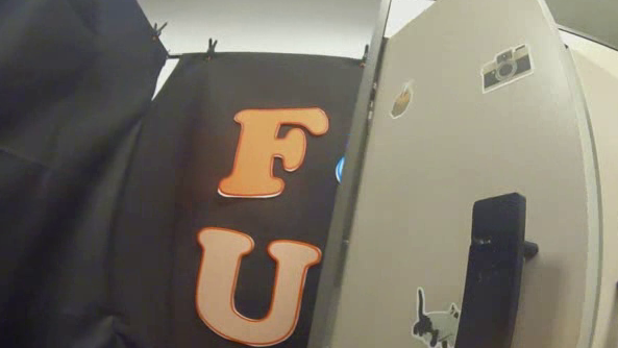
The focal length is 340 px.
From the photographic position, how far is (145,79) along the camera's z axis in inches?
36.29

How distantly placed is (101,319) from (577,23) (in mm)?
2225

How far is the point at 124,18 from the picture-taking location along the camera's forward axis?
73.1 cm

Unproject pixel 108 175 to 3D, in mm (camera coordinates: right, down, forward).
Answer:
(-517, -14, 749)

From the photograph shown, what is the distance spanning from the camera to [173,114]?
3.135 ft

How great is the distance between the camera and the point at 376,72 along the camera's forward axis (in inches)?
16.16

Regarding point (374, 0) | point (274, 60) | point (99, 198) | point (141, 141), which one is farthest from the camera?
point (374, 0)

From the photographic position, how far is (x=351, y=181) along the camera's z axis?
348mm

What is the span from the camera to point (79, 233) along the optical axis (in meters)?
0.630

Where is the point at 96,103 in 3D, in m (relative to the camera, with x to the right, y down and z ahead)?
(-0.528, -0.214, 0.688)

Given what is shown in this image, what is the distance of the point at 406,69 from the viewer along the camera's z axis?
0.356 m

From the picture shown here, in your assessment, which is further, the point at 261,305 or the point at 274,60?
the point at 274,60

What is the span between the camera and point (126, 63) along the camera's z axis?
801 millimetres

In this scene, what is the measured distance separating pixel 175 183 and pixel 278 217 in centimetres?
32.2

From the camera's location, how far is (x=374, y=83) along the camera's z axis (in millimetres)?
403

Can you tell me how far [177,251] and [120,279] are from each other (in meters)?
0.179

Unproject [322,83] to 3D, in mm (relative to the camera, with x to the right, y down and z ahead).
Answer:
(34, -306, 963)

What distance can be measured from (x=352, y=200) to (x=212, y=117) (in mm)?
739

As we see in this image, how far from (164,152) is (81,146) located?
10.78 inches

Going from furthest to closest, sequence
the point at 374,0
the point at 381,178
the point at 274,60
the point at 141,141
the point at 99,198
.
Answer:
the point at 374,0
the point at 274,60
the point at 141,141
the point at 99,198
the point at 381,178

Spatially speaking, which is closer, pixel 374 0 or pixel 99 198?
pixel 99 198

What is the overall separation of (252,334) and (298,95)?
0.744m
